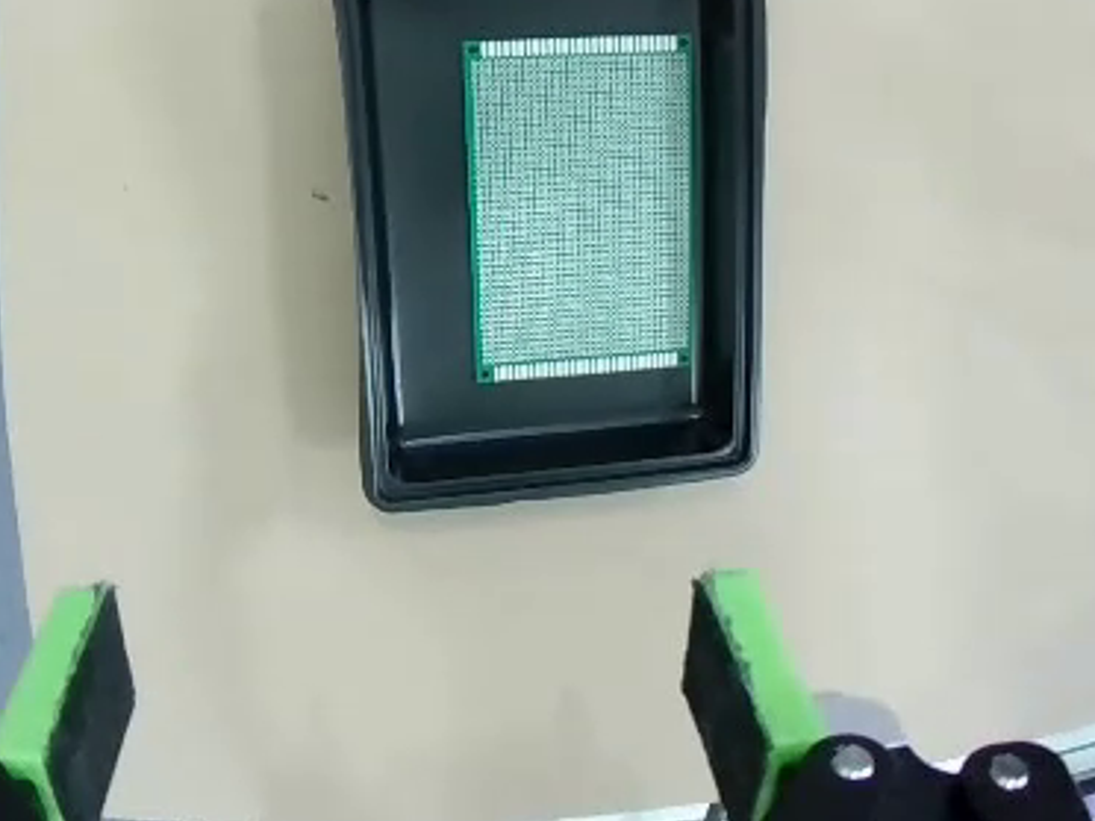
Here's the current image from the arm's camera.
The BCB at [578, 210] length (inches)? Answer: 4.7 in
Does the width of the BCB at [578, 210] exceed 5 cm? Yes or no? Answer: yes
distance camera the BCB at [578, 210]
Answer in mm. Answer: 361 mm
